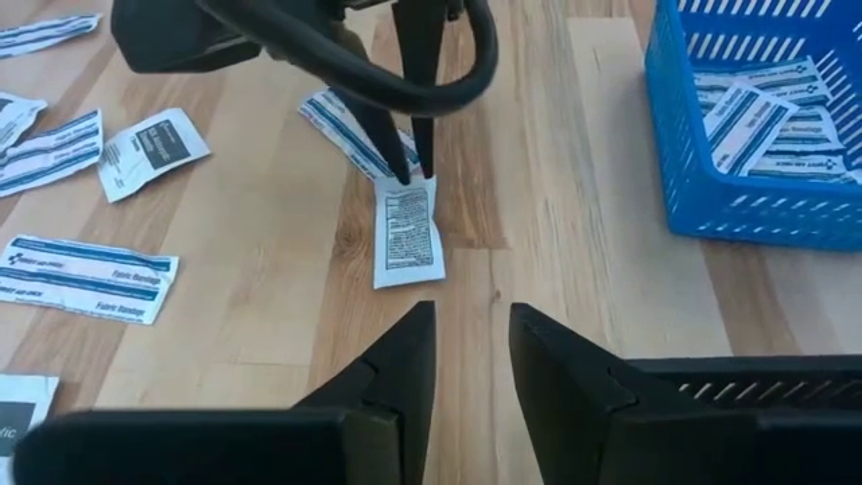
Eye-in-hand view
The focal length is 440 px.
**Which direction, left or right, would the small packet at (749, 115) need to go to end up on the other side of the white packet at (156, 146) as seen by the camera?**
Left

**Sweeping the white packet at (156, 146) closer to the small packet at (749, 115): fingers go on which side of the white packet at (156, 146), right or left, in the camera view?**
Left

